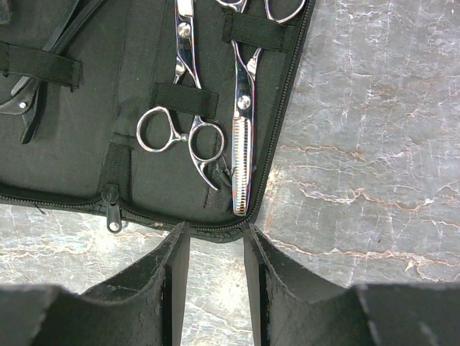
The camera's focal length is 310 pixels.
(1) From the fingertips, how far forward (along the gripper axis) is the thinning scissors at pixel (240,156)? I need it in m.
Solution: Still 0.066 m.
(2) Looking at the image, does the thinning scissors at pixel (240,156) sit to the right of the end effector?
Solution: yes
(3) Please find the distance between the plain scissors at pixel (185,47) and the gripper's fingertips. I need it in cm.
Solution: I estimate 12.0 cm.
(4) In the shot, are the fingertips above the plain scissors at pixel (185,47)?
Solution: No.
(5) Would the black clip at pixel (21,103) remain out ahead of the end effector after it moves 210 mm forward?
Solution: no
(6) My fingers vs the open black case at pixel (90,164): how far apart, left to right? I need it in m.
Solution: That's 0.087 m to the left.
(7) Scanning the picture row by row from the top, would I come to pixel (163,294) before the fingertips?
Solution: No.
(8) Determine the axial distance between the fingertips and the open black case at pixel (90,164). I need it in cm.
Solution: Still 6.7 cm.
